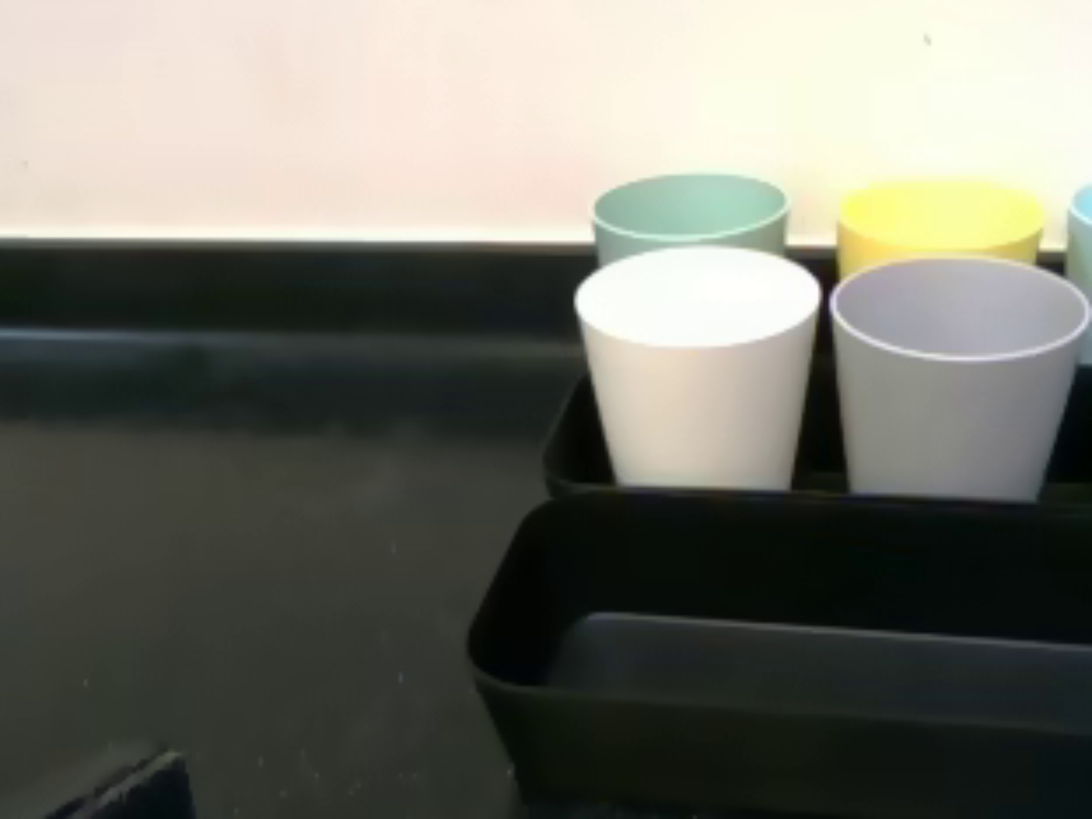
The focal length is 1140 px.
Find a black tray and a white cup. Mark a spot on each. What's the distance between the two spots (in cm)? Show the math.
Black tray: at (1016, 670), depth ≈ 33.3 cm
White cup: at (694, 313), depth ≈ 37.7 cm
Gap in the image plane ≈ 14.6 cm
Depth gap = 37.7 - 33.3 = 4.4 cm
Distance = √(gap in the image plane² + depth gap²) = √(14.6² + 4.4²) = 15.2 cm
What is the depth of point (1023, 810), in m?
0.28
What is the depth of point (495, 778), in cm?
31.0
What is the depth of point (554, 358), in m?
0.52
